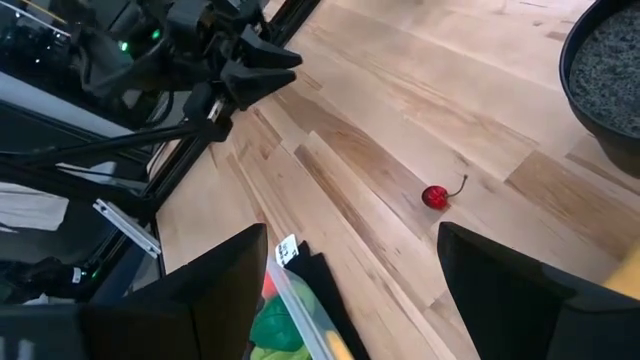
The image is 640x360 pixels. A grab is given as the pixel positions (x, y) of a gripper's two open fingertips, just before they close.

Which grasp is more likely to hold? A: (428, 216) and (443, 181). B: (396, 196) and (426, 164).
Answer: A

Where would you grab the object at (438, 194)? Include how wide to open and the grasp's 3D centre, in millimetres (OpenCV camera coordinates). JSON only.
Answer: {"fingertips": [[420, 215], [453, 181]], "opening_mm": 44, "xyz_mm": [103, 17, 305]}

